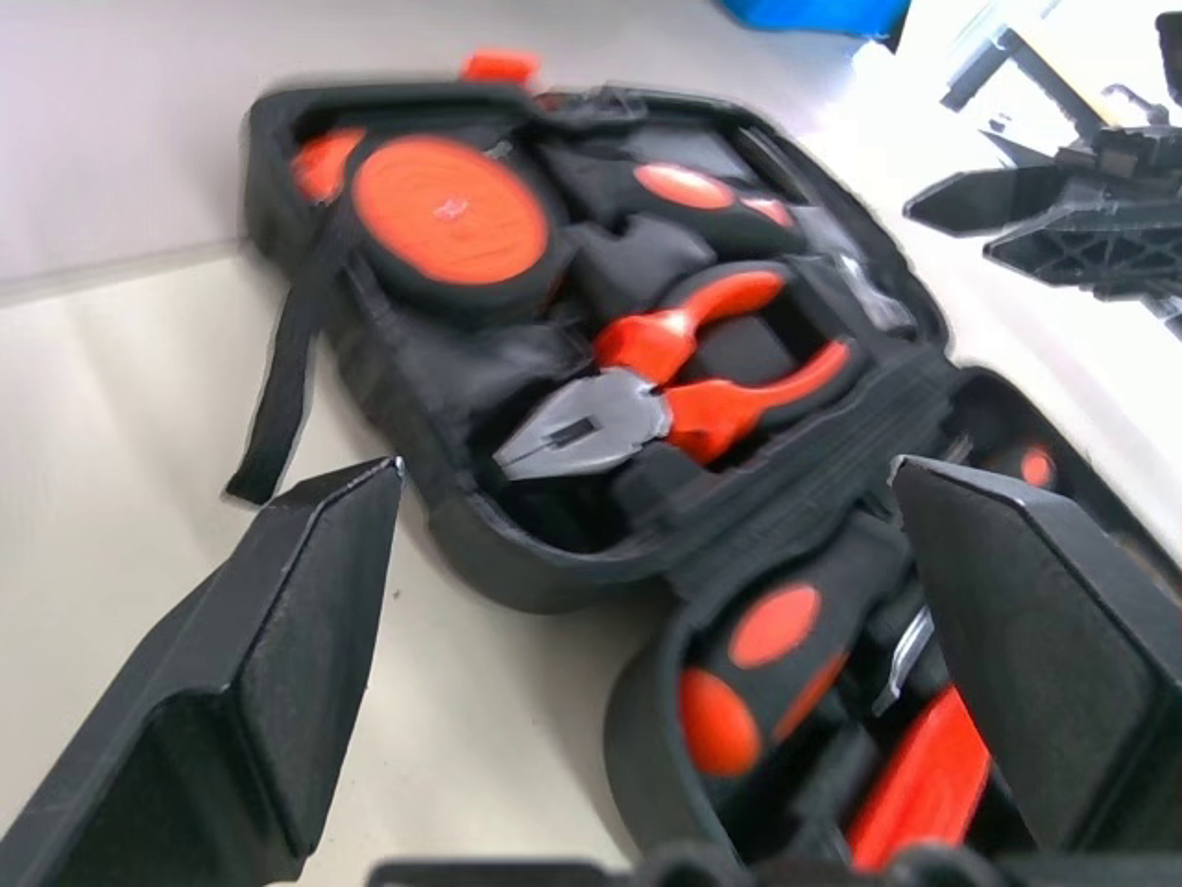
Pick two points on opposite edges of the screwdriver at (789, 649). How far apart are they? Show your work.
Physical span ≈ 2.3 cm
Edges: (744, 607), (829, 686)
Apparent span = sqrt((829 - 744)^2 + (686 - 607)^2) = 116 px
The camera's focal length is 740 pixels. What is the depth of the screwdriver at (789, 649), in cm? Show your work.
Depth = focal length * physical span / apparent span = 740 * 2.3 / 116 = 14.7 cm
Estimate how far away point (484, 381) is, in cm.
15.2
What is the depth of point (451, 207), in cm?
16.9
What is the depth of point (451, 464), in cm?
13.4
